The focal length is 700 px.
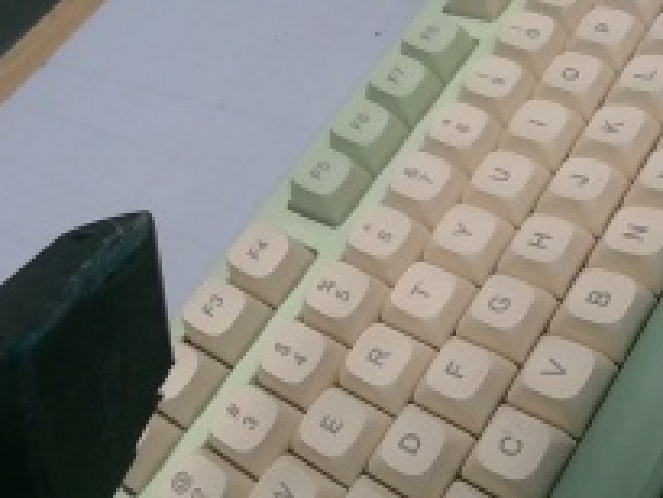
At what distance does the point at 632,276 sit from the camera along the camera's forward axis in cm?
15.0

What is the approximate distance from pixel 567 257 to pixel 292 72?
178mm

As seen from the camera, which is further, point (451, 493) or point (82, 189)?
point (82, 189)

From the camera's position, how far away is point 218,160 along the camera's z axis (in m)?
0.286

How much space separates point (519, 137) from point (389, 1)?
0.479 feet

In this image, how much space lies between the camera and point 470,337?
157 millimetres

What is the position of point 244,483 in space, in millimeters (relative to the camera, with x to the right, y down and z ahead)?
(-19, 53, 157)

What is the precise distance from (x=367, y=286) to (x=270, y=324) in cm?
2.9

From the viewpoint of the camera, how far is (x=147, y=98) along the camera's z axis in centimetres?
33.7

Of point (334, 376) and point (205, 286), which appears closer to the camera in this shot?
point (334, 376)

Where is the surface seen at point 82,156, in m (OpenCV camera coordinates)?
(-0.111, -0.041, 0.331)

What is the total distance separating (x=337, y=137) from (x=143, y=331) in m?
0.113

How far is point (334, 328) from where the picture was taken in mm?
169

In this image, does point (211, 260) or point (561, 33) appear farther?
point (211, 260)

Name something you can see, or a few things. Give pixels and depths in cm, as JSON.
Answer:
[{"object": "letter keys", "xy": [464, 350], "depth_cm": 15.2}]

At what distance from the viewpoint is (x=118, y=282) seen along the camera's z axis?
9.2cm

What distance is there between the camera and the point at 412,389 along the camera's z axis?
15.7 centimetres

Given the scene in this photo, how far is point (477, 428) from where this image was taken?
145 millimetres
